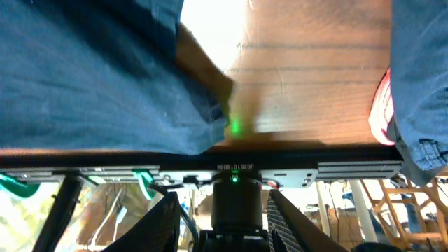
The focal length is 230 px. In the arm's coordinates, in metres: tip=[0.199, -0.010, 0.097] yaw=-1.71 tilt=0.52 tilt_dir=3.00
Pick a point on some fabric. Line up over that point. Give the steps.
Fabric: pixel (117, 38)
Going straight down, the gripper lands at: (223, 44)
Error right in the image ~ -0.067 m
Error up in the image ~ 0.013 m
Image right, in the arm's axes = (cos(yaw), sin(yaw)) = (cos(-1.71), sin(-1.71)) = (-0.139, -0.990)
Image up, in the arm's axes = (-sin(yaw), cos(yaw)) = (0.990, -0.139)
Move = error right * image right + error up * image up = -0.067 * (-0.139, -0.990) + 0.013 * (0.990, -0.139) = (0.022, 0.065) m
Goal = tip + move = (0.199, -0.010) + (0.022, 0.065) = (0.221, 0.055) m
Length of the move = sqrt(0.022**2 + 0.065**2) = 0.069 m
Lined up before moving (within 0.02 m)? 0.069 >= 0.02, so no
